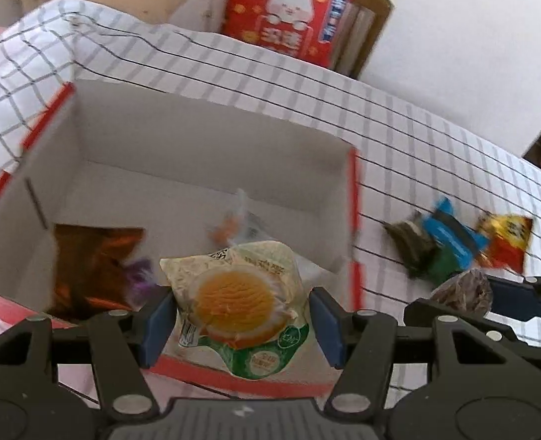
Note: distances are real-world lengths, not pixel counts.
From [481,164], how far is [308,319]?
0.560m

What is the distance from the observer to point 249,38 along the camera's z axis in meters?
0.980

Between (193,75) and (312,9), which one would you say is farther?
(312,9)

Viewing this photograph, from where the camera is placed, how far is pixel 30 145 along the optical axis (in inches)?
9.81

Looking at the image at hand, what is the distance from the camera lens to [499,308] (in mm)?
164

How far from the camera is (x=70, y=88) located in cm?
29.6

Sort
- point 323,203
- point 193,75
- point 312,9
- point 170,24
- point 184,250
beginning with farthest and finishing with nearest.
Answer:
1. point 312,9
2. point 170,24
3. point 193,75
4. point 323,203
5. point 184,250

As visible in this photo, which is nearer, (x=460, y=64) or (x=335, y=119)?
(x=335, y=119)

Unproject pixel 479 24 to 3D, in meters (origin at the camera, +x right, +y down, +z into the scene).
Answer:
(0.693, -0.617, 0.945)

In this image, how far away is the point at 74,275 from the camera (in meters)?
0.257

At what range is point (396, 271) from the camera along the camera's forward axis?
0.395 meters

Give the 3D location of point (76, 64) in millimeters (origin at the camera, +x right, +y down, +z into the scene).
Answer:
(-276, -222, 450)

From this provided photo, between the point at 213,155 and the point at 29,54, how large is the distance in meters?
0.338

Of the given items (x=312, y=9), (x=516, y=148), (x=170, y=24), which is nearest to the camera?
(x=170, y=24)

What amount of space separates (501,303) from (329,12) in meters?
0.995

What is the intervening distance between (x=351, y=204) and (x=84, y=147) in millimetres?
277

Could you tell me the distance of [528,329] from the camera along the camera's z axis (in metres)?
0.392

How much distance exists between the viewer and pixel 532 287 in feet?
0.495

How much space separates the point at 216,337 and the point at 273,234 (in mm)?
254

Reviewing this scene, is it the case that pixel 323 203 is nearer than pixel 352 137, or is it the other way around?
pixel 323 203

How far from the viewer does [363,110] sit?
54.9 centimetres

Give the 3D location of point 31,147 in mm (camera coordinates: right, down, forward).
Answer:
(-191, -57, 250)

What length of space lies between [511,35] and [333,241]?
3.781ft
